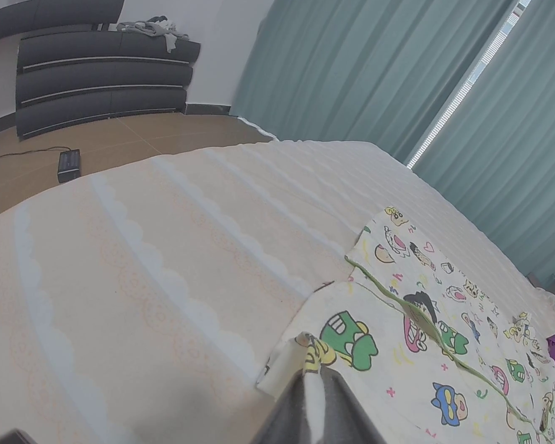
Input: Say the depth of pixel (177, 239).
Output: The distance between the lens and pixel (177, 239) is 16.5cm.
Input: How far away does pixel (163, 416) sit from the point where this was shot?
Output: Relative to the camera, pixel (163, 416) sits at a depth of 7.2cm.
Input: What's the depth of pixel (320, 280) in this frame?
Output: From where the picture was taken, pixel (320, 280) is about 18.5cm away.
